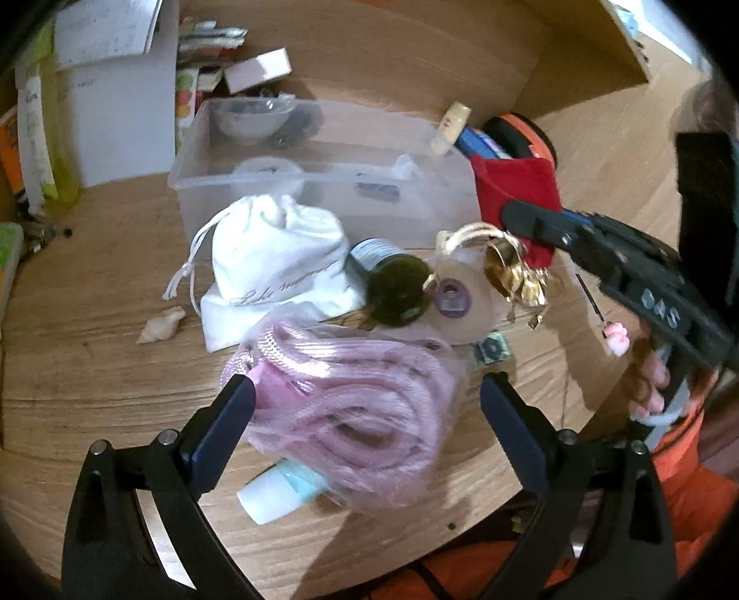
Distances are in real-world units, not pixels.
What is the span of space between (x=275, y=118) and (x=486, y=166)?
0.228 m

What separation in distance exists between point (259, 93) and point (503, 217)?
0.289 meters

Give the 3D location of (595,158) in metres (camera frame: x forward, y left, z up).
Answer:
(0.305, -0.358, 0.223)

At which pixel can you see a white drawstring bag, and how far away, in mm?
(276, 262), 145 mm

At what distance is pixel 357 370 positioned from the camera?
0.385 ft

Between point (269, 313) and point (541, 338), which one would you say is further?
point (541, 338)

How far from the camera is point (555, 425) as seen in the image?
198 mm

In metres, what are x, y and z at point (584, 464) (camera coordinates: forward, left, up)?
(0.049, -0.056, -0.043)

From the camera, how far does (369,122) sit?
0.281 meters

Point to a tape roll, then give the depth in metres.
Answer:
[461, 300], 0.186 metres

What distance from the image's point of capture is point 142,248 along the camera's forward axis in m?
0.171

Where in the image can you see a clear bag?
(355, 406)

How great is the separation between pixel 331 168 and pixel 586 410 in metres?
0.391

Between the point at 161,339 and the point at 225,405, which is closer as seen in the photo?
the point at 225,405

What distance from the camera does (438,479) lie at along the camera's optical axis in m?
0.150

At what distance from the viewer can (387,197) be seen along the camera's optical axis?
19.2 centimetres

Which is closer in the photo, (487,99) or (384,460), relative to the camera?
(384,460)

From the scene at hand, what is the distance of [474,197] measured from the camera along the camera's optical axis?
216 millimetres

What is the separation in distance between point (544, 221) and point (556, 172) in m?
0.392

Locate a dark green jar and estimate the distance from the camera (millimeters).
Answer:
(396,289), 148 millimeters

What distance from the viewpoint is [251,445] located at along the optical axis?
0.431 feet
